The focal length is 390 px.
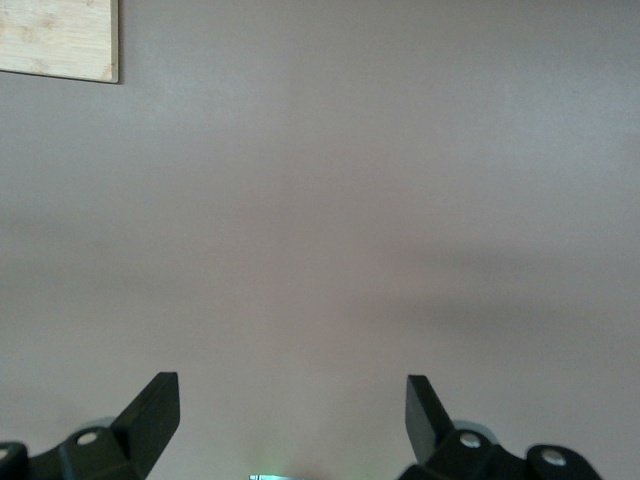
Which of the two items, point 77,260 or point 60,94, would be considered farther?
point 77,260

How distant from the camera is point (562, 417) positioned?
2.056ft

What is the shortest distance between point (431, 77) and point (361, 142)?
0.413ft

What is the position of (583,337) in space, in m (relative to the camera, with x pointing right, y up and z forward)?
(0.405, -0.149, 0.595)

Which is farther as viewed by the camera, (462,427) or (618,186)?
(462,427)

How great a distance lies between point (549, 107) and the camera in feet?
1.72

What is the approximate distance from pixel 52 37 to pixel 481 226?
645 mm

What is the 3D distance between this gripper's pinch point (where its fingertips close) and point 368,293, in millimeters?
434

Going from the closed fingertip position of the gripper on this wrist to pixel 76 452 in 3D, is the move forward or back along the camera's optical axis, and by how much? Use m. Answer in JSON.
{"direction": "back", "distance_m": 0.065}

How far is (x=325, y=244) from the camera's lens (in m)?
0.57

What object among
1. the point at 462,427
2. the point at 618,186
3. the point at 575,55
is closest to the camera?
the point at 575,55

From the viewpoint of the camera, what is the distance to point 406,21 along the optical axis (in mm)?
504

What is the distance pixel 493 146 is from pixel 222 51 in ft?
1.29

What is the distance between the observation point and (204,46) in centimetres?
51.7

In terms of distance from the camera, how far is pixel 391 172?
1.800ft

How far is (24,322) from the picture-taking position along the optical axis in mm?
614

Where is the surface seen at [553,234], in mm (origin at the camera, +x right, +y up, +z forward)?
(338, 10, 562)

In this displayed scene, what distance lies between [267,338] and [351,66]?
1.374ft

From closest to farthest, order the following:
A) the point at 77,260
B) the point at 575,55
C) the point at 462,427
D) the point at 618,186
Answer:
the point at 575,55, the point at 618,186, the point at 77,260, the point at 462,427

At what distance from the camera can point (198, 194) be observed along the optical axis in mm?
563

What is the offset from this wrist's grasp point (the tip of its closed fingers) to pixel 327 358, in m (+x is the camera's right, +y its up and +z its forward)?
(0.019, -0.126, 0.452)

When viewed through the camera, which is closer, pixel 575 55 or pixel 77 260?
pixel 575 55

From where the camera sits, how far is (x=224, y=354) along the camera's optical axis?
61.9 cm

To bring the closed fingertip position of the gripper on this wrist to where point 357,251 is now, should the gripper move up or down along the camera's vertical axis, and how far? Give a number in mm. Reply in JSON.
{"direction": "up", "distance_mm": 45}

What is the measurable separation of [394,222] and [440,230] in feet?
0.23

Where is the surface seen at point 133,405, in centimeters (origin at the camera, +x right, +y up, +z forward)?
(-6.1, -5.3, 12.3)

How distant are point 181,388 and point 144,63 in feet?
1.64
